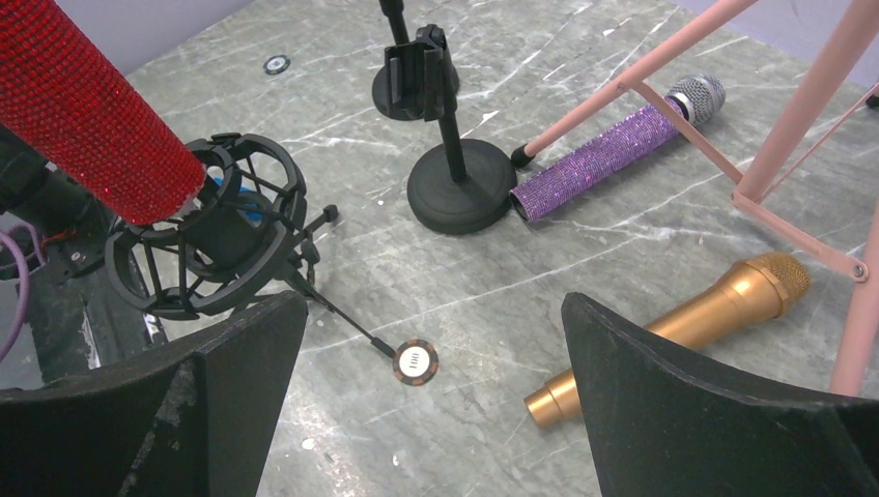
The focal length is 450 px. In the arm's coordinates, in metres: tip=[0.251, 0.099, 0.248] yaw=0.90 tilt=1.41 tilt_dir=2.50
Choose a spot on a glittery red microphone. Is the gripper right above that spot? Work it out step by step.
Glittery red microphone: pixel (75, 109)
Where the gripper would land: (494, 425)
Offset right in the image ≈ -0.105 m
Offset up in the image ≈ 0.051 m
Image right, in the arm's axes = (cos(yaw), sin(yaw)) = (cos(0.90), sin(0.90)) = (0.622, 0.783)
Image up, in the arm's axes = (-sin(yaw), cos(yaw)) = (-0.783, 0.622)
Move = offset right × image right + offset up × image up = -0.105 × (0.622, 0.783) + 0.051 × (-0.783, 0.622) = (-0.105, -0.050) m
New position = tip + move = (0.251, 0.099) + (-0.105, -0.050) = (0.146, 0.049) m
Distance to move = √((-0.105)² + (-0.050)²) = 0.116 m
Lined up (within 0.02 m)? 0.116 ≥ 0.02, so no
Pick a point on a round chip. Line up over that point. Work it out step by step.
Round chip: pixel (416, 359)
Where the gripper would land: (494, 425)
Offset right in the image ≈ -0.066 m
Offset up in the image ≈ 0.055 m
Image right, in the arm's axes = (cos(yaw), sin(yaw)) = (cos(0.90), sin(0.90)) = (0.622, 0.783)
Image up, in the arm's axes = (-sin(yaw), cos(yaw)) = (-0.783, 0.622)
Move = offset right × image right + offset up × image up = -0.066 × (0.622, 0.783) + 0.055 × (-0.783, 0.622) = (-0.084, -0.017) m
New position = tip + move = (0.251, 0.099) + (-0.084, -0.017) = (0.167, 0.082) m
Distance to move = √((-0.084)² + (-0.017)²) = 0.086 m
Lined up to begin with (within 0.02 m)? 0.086 ≥ 0.02, so no
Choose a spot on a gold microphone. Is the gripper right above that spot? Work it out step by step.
Gold microphone: pixel (764, 284)
Where the gripper would land: (494, 425)
Offset right in the image ≈ 0.208 m
Offset up in the image ≈ 0.086 m
Image right, in the arm's axes = (cos(yaw), sin(yaw)) = (cos(0.90), sin(0.90)) = (0.622, 0.783)
Image up, in the arm's axes = (-sin(yaw), cos(yaw)) = (-0.783, 0.622)
Move = offset right × image right + offset up × image up = 0.208 × (0.622, 0.783) + 0.086 × (-0.783, 0.622) = (0.062, 0.216) m
New position = tip + move = (0.251, 0.099) + (0.062, 0.216) = (0.313, 0.315) m
Distance to move = √(0.062² + 0.216²) = 0.225 m
Lined up (within 0.02 m)? 0.225 ≥ 0.02, so no
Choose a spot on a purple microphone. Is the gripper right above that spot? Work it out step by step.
Purple microphone: pixel (635, 135)
Where the gripper would land: (494, 425)
Offset right in the image ≈ 0.151 m
Offset up in the image ≈ 0.252 m
Image right, in the arm's axes = (cos(yaw), sin(yaw)) = (cos(0.90), sin(0.90)) = (0.622, 0.783)
Image up, in the arm's axes = (-sin(yaw), cos(yaw)) = (-0.783, 0.622)
Move = offset right × image right + offset up × image up = 0.151 × (0.622, 0.783) + 0.252 × (-0.783, 0.622) = (-0.103, 0.275) m
New position = tip + move = (0.251, 0.099) + (-0.103, 0.275) = (0.148, 0.374) m
Distance to move = √((-0.103)² + 0.275²) = 0.294 m
Lined up (within 0.02 m)? 0.294 ≥ 0.02, so no
